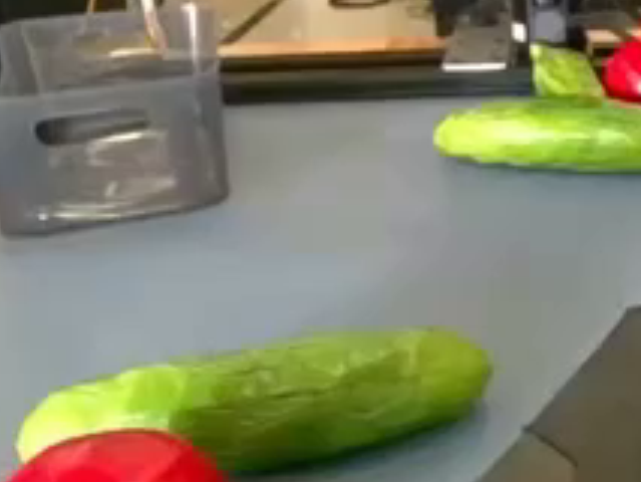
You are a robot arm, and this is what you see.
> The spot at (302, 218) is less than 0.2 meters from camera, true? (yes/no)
no
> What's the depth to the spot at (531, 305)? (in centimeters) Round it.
45 centimeters
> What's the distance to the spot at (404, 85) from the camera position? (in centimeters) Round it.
76 centimeters
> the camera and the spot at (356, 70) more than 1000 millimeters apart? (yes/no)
no
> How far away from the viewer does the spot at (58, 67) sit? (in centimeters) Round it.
75 centimeters
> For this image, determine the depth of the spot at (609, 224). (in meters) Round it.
0.51 meters
